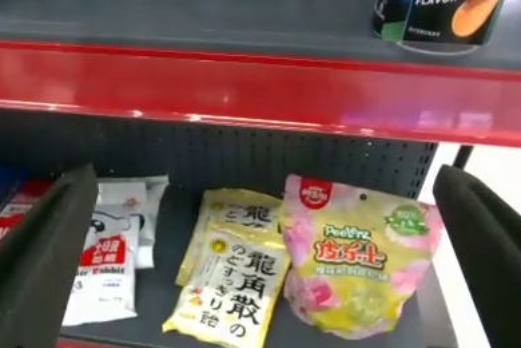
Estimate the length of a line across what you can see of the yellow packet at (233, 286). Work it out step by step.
Physical size ~ 12.0 cm
Edges: (192, 273), (275, 300)
Size in pixels = sqrt((275 - 192)**2 + (300 - 273)**2) = 87 px
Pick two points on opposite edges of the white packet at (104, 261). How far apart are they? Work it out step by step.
Physical size ~ 21.4 cm
Edges: (99, 322), (112, 183)
Size in pixels = sqrt((112 - 99)**2 + (322 - 183)**2) = 140 px
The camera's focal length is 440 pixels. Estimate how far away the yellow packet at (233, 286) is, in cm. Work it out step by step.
Depth = focal length * physical size / size in pixels = 440 * 12.0 / 87 = 60.7 cm
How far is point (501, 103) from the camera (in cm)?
23.0
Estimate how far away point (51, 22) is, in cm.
26.9
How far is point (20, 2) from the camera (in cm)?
30.0
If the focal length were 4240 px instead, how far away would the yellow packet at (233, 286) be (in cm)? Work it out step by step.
Depth = focal length * physical size / size in pixels = 4240 * 12.0 / 87 = 584.8 cm
